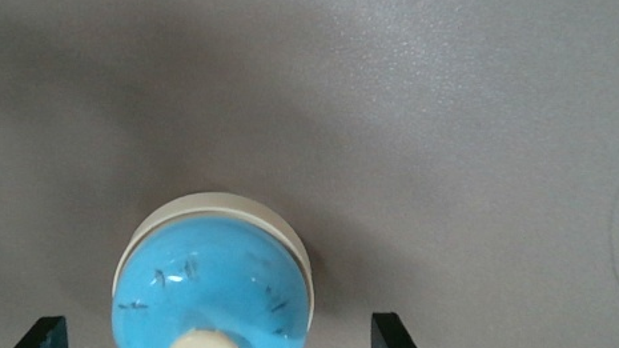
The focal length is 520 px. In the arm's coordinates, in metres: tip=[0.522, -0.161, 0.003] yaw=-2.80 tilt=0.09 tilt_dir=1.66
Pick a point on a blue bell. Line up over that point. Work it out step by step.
Blue bell: at (210, 327)
Going straight down, the gripper lands at: (219, 323)
Error right in the picture: about 0.000 m
Error up in the picture: about 0.015 m
Picture right, in the arm's axes = (cos(yaw), sin(yaw)) = (cos(-2.80), sin(-2.80)) = (-0.942, -0.335)
Picture up, in the arm's axes = (-sin(yaw), cos(yaw)) = (0.335, -0.942)
Move = error right * picture right + error up * picture up = 0.000 * (-0.942, -0.335) + 0.015 * (0.335, -0.942) = (0.005, -0.014) m
Target = tip + move = (0.522, -0.161) + (0.005, -0.014) = (0.527, -0.175) m
Length of the move = sqrt(0.005^2 + (-0.014)^2) = 0.015 m
Already lined up (within 0.02 m)? 0.015 < 0.02, so yes
